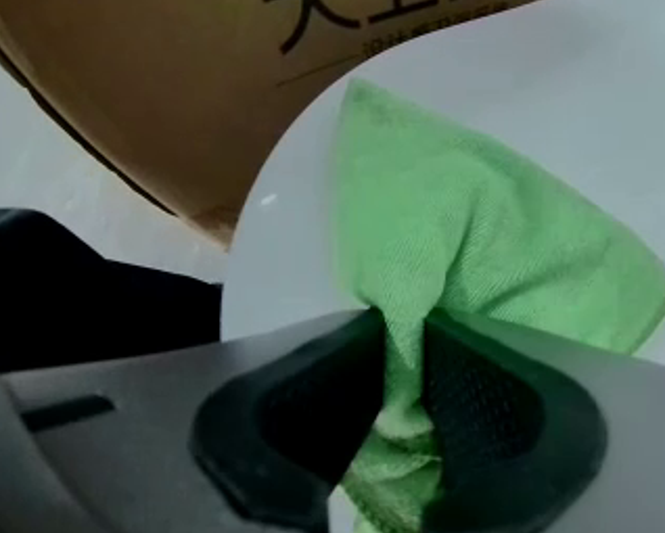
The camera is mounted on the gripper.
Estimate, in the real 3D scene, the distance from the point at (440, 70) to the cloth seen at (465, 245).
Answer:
4.6 in
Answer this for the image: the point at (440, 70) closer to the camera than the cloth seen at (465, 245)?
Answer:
no
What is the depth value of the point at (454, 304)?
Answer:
4.4 in
